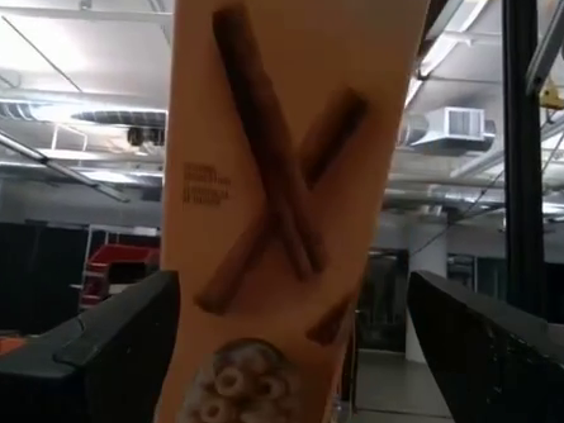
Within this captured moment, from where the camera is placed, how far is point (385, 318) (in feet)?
16.981

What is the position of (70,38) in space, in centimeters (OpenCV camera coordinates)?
(-160.4, -130.9, 304.8)

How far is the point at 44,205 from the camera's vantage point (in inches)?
182.81

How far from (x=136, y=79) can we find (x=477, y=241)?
421.1 cm

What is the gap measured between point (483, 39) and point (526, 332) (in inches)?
126.86

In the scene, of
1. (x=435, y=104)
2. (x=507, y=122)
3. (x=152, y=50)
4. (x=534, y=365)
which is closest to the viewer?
(x=534, y=365)

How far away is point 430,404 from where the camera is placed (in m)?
4.468

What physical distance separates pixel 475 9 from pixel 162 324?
3034 mm

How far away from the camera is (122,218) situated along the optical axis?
15.441ft

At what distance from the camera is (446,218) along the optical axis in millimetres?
5152

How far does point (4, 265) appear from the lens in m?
4.252

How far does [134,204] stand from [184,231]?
4975 millimetres

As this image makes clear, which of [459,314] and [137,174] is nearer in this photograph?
[459,314]

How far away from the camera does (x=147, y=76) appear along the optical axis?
3.482 m

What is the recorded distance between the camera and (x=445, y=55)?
3.052 m

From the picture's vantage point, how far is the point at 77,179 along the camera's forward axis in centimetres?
470.9

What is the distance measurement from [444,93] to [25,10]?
127.31 inches

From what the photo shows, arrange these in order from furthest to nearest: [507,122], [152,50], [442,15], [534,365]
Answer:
[152,50]
[442,15]
[507,122]
[534,365]

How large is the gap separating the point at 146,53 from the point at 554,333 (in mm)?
3537

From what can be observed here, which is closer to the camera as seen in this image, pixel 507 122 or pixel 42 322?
pixel 507 122

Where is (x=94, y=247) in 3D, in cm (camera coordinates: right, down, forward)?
(-209.0, 40.2, 446.7)

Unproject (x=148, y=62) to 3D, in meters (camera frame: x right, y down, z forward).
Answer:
(-1.079, -1.203, 3.290)

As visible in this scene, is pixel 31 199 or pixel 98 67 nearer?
pixel 98 67
